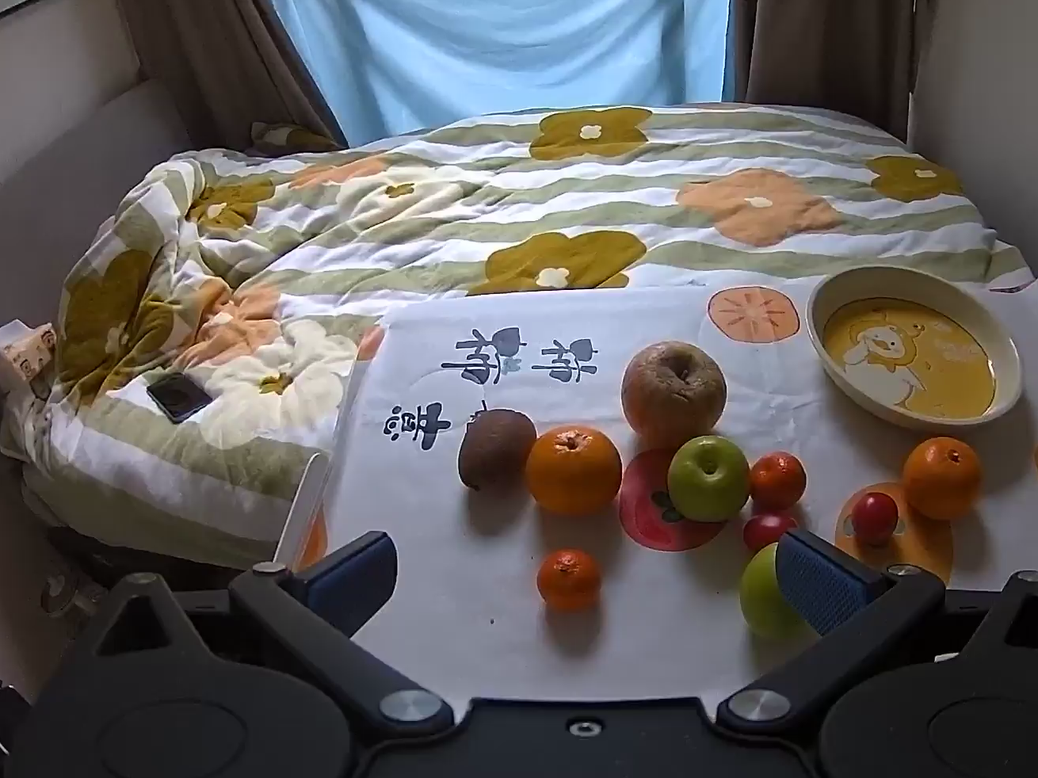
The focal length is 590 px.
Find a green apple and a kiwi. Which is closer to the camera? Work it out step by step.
Green apple: pixel (707, 480), depth ≈ 34.2 cm
Kiwi: pixel (496, 448), depth ≈ 38.4 cm
Compare the depths: 34.2 < 38.4
Answer: green apple
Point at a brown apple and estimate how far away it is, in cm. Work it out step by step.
Position in the image: (672, 383)
Endpoints: (624, 413), (721, 371)
Size in pixels = √((721 − 624)² + (413 − 371)²) = 106 px
Real size ≈ 7.1 cm
Depth = focal length × real size ÷ size in pixels = 590 × 7.1 ÷ 106 = 39.5 cm
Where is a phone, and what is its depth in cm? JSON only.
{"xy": [179, 394], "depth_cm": 78.8}
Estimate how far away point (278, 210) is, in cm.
110.2
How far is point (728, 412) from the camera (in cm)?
43.2
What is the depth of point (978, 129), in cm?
105.9
